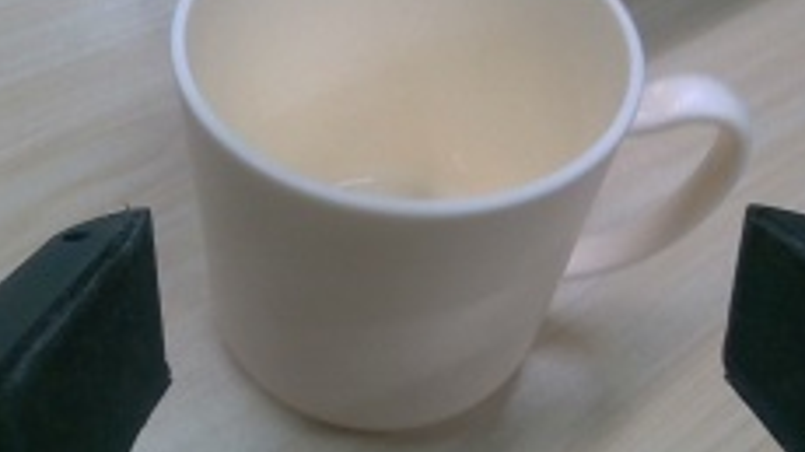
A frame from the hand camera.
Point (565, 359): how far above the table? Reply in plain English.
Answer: Relative to the table, the height of point (565, 359) is 0.0 in.
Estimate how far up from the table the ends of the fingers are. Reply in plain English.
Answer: To bring its tips level with the table, the hand must descend 3.3 in.
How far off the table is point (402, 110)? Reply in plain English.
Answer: Measured up from the table, point (402, 110) is at 1.4 in.
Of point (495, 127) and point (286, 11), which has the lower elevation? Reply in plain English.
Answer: Of point (495, 127) and point (286, 11), point (495, 127) is lower.
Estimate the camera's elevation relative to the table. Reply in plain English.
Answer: The lens's height over the table is 7.0 in.
